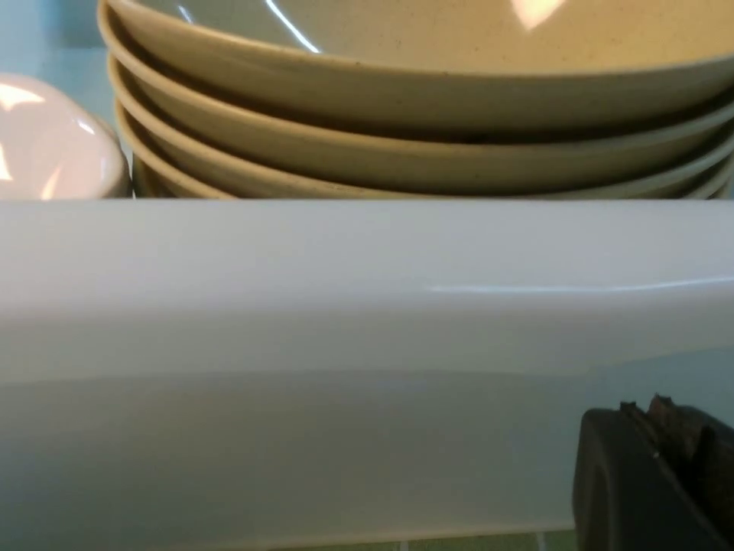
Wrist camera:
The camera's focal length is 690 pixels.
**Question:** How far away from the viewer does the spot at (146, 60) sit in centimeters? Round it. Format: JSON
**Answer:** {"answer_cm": 19}

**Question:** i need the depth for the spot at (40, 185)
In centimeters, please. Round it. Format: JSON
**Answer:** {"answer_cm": 24}

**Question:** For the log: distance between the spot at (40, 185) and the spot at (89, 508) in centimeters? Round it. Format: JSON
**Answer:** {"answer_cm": 12}

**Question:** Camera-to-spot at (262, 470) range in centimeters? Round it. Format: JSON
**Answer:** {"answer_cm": 17}

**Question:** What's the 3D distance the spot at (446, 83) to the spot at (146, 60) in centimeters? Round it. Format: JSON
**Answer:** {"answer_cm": 9}

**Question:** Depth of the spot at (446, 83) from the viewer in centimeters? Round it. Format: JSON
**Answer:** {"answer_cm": 16}

